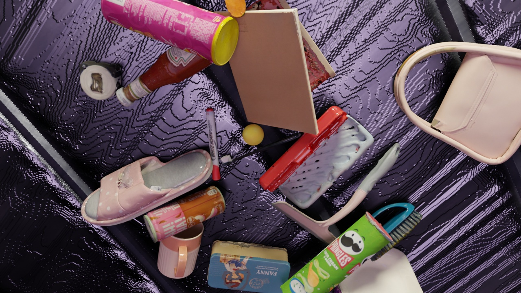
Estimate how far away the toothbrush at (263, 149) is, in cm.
68.9
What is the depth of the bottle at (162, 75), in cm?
64.4
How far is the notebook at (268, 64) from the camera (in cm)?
60.1
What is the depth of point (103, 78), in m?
0.649
